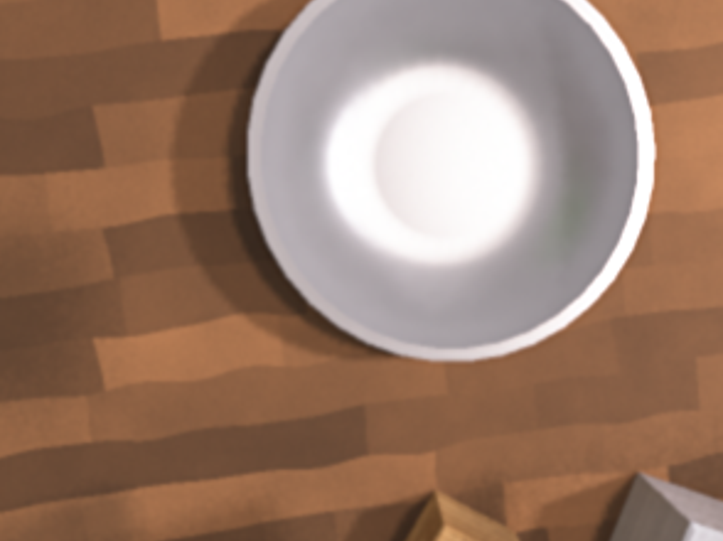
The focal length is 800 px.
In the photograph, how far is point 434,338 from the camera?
201 millimetres

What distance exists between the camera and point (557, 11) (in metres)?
0.19

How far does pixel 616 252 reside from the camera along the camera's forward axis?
19.4 cm

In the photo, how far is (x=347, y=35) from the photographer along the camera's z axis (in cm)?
20.2

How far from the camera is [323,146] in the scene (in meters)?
0.21

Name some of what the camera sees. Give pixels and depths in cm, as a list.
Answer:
- bowl (451,153): 21.5 cm

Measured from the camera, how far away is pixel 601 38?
0.19 metres

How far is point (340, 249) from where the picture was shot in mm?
210

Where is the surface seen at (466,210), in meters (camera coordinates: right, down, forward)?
(0.029, -0.016, 0.216)

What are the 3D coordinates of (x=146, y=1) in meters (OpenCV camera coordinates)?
(-0.054, -0.069, 0.217)

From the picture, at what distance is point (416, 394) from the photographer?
223 millimetres
